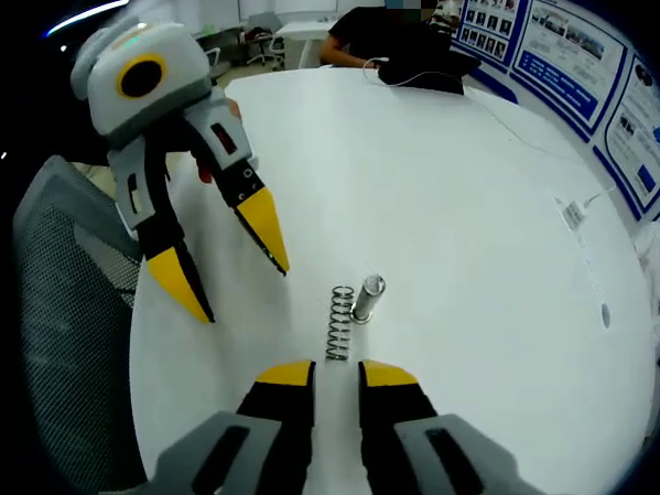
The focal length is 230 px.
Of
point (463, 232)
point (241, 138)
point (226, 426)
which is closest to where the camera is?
point (226, 426)

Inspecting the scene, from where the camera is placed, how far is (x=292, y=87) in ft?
1.25

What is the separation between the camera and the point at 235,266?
183 millimetres

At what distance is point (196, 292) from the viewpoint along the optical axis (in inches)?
4.77

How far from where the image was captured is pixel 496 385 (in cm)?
12.8

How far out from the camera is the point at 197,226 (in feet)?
0.67

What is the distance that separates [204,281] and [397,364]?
16.5 cm

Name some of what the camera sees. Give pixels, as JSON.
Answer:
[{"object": "person", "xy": [385, 41]}, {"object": "mesh-backed office chair", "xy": [65, 300]}]

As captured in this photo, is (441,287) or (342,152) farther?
(342,152)

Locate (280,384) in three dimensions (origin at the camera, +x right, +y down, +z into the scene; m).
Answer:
(-0.019, 0.052, 0.077)

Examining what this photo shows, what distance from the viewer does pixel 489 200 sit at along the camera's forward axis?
9.04 inches

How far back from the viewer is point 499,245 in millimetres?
197

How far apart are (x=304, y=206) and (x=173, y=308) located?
0.15 metres

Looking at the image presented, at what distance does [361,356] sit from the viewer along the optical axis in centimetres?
14.8

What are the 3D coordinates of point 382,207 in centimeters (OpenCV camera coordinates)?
(5.0, -3.8, 21.6)

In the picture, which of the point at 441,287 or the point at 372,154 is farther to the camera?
the point at 372,154

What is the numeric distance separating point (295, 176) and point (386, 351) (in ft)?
0.62

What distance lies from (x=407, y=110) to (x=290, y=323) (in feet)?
1.23
